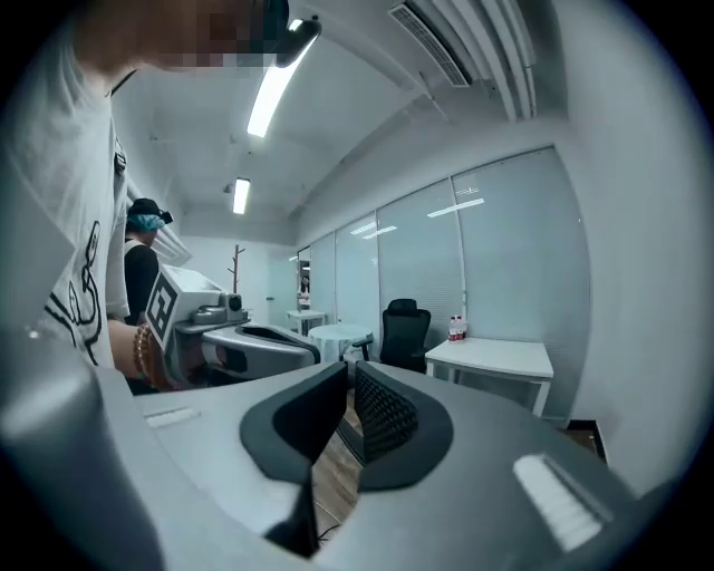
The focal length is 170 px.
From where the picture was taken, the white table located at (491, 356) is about 0.84 metres away.
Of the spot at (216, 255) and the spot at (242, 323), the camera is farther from the spot at (216, 255).
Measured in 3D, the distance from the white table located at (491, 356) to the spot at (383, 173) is 2.32 metres.
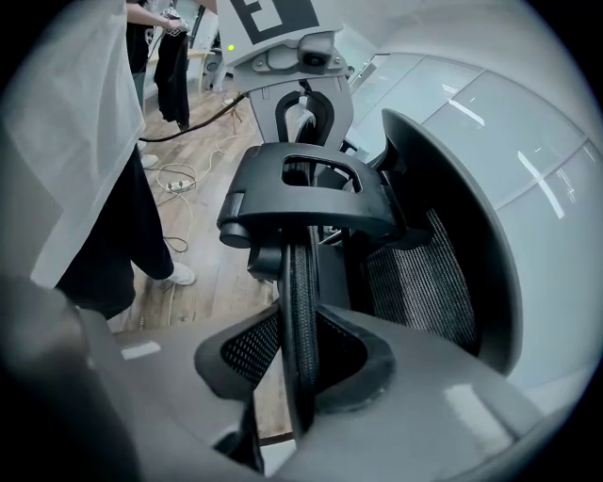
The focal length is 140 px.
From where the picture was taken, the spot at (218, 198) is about 0.97 metres away.
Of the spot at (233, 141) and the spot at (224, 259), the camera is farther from the spot at (233, 141).
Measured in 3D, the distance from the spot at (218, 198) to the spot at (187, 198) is 0.23 metres.
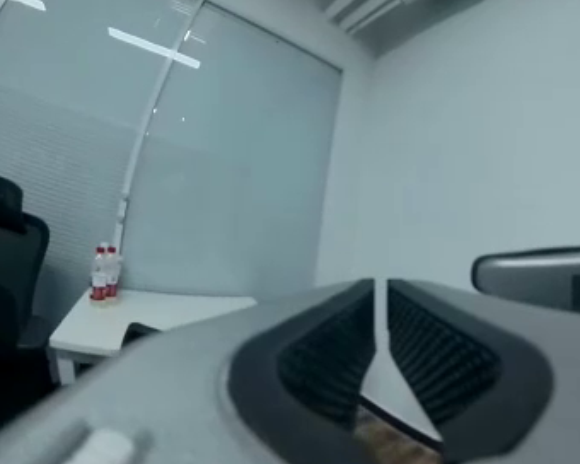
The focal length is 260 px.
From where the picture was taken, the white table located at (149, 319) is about 0.95 metres away.
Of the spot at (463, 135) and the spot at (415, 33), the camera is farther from the spot at (415, 33).
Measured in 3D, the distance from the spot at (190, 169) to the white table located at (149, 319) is 0.68 metres.
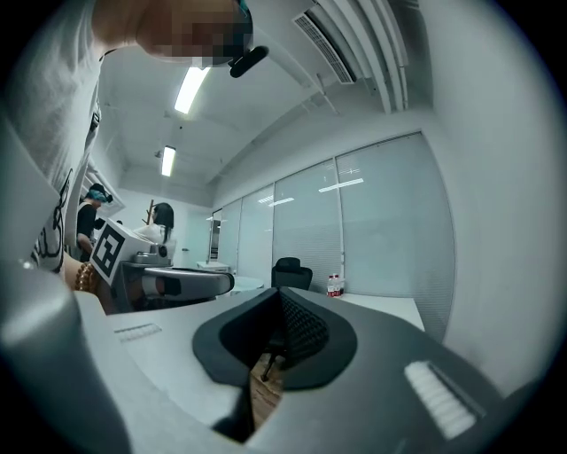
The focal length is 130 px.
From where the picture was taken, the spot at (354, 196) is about 1.27 metres away.
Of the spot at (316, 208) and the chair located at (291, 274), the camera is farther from the spot at (316, 208).
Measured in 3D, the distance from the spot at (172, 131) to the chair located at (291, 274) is 3.30 metres.
